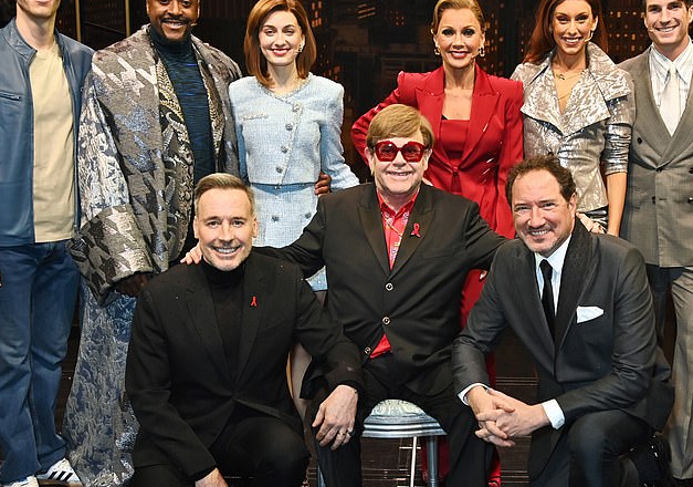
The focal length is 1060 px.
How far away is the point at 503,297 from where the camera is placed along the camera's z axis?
3156 mm

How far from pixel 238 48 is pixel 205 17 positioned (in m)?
0.26

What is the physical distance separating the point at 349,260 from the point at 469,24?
925 mm

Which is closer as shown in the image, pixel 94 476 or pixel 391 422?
pixel 391 422

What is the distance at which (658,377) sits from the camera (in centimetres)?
309

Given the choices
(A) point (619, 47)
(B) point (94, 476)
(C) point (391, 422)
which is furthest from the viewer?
(A) point (619, 47)

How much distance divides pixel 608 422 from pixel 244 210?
122cm

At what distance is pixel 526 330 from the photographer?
3121 millimetres

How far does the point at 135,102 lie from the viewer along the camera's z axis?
3472 mm

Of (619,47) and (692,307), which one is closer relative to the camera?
(692,307)

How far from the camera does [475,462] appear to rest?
3080mm

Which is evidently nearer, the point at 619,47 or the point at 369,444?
the point at 369,444

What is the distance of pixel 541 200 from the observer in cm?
300

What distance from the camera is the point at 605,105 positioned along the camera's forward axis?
137 inches

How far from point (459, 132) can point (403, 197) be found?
41cm

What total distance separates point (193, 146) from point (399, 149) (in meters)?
0.78

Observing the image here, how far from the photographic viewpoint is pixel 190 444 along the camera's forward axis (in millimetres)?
3096

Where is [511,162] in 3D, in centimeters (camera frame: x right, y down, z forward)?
(57, -28, 363)

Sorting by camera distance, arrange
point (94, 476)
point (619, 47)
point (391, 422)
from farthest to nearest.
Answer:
point (619, 47), point (94, 476), point (391, 422)

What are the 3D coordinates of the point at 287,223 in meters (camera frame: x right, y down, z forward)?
(-0.20, -0.07, 3.61)

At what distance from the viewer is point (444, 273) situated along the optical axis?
3.28m

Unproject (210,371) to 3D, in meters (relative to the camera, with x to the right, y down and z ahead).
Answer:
(-0.41, 0.39, 3.20)

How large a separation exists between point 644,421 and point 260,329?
118 centimetres
